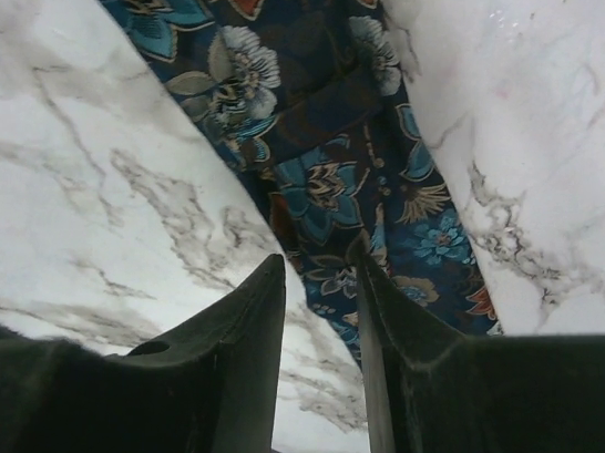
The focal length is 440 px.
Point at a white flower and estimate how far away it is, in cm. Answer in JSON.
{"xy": [375, 48], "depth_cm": 11.9}
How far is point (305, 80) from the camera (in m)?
0.116
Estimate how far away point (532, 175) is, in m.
0.159
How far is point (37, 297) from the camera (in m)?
0.184
